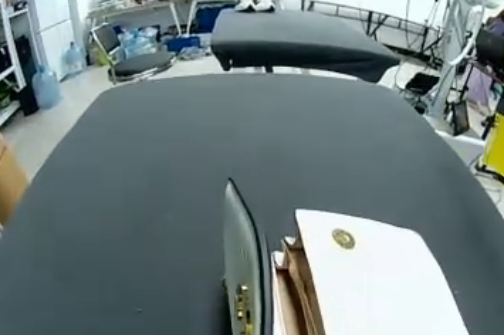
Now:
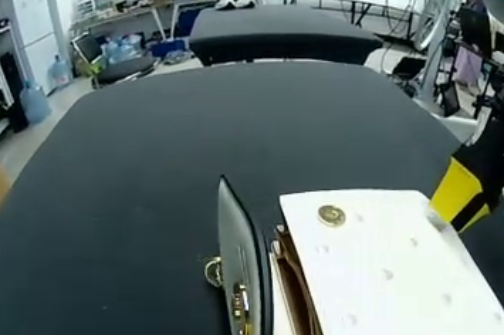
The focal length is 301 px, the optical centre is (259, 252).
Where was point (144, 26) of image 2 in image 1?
[160, 19]
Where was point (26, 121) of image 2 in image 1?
[36, 105]
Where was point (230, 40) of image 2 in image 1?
[251, 46]
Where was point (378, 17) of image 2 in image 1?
[394, 29]
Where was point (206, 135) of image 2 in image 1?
[227, 146]
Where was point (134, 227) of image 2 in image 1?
[156, 233]
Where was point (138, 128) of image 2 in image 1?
[159, 131]
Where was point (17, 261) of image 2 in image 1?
[36, 255]
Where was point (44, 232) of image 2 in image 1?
[65, 228]
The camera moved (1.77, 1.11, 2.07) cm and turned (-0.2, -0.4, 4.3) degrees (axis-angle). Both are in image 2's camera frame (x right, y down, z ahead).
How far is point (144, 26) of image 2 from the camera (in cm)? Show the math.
In image 1: (160, 19)
Lens distortion: too large to triangulate
Depth by eye ~ 330.4 cm
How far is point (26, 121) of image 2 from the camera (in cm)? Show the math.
In image 1: (36, 105)
Lens distortion: too large to triangulate
Depth by eye ~ 237.8 cm
